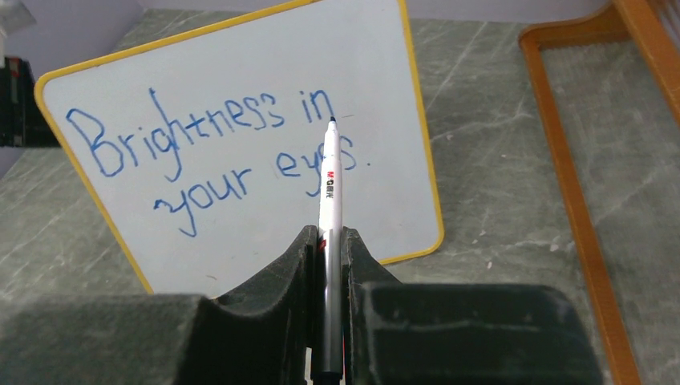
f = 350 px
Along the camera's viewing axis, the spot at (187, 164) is 13.8 inches out.
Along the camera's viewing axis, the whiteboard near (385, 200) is 14.4 inches out.
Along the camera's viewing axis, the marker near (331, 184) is 6.2 inches out.
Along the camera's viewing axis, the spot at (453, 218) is 17.0 inches out.
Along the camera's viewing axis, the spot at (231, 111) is 13.0 inches out.
